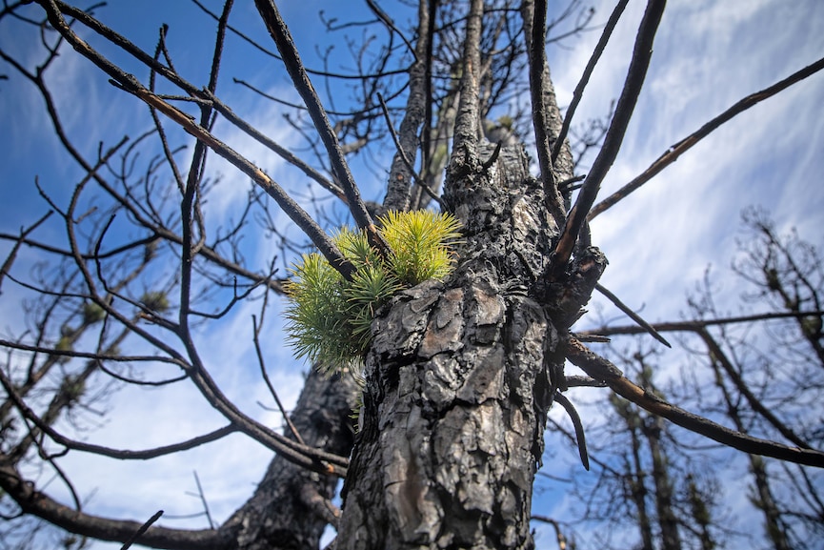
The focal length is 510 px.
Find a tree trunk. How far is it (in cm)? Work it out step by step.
Position in the image: (465, 376)
Endpoints: (416, 545), (522, 148)
Size in pixels = sqrt((522 - 416)^2 + (545 - 148)^2) = 411 px
Actual size ≈ 65.0 cm
Distance from the camera = focal length * actual size / size in pixels = 510 * 65.0 / 411 = 80.7 cm
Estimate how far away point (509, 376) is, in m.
0.807
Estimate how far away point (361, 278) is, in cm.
96.3
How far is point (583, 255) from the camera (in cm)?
90.2
